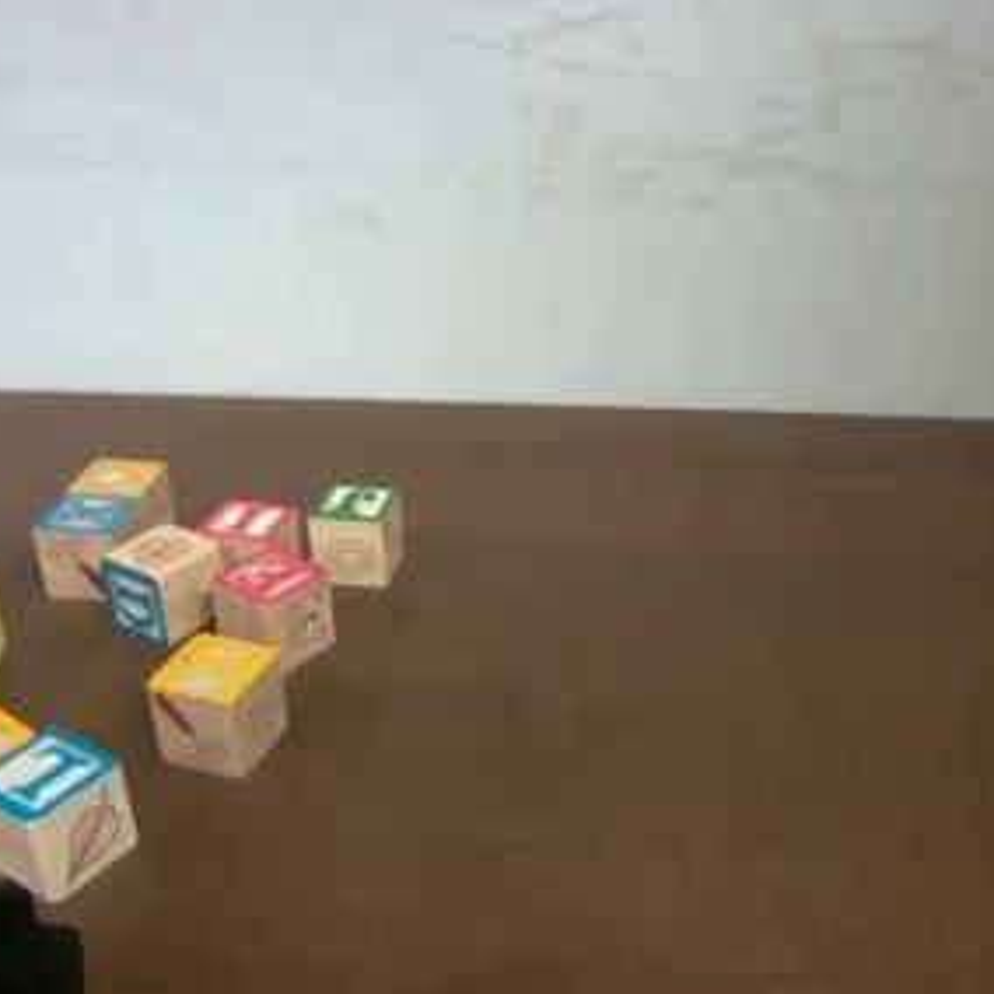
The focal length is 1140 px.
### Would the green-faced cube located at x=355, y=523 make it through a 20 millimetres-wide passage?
No

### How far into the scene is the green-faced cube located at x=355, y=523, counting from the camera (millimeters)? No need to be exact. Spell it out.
Four hundred forty-two millimetres

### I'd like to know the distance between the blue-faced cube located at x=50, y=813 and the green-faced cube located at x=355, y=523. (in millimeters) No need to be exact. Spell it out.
One hundred seventy-one millimetres

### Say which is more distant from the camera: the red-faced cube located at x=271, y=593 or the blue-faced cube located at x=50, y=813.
The red-faced cube

